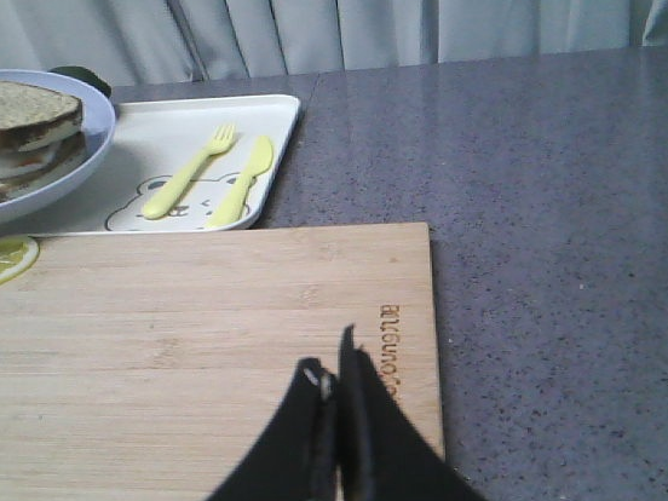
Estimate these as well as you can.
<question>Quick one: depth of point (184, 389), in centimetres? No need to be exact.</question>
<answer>~30 centimetres</answer>
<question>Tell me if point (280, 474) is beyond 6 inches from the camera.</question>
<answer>no</answer>
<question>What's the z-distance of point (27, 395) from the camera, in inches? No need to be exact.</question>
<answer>~12 inches</answer>
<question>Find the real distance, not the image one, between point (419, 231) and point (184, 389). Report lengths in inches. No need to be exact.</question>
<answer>~7 inches</answer>
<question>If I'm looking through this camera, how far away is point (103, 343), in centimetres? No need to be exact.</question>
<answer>~33 centimetres</answer>
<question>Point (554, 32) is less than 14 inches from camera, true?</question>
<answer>no</answer>
